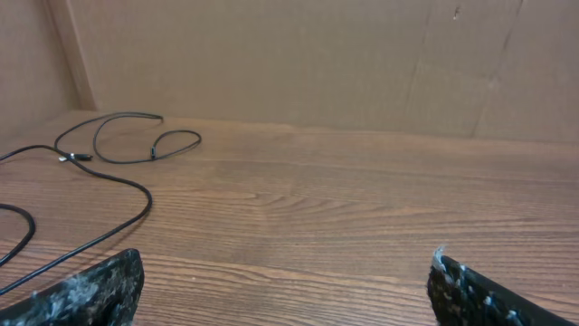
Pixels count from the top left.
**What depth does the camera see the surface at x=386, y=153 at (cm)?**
roughly 52 cm

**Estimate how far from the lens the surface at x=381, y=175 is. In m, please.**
roughly 0.46 m

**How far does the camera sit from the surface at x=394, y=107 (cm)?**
roughly 58 cm

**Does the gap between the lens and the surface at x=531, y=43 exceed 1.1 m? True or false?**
false

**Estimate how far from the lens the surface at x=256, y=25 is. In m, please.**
roughly 0.53 m

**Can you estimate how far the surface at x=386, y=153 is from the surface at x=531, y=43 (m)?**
roughly 0.31 m

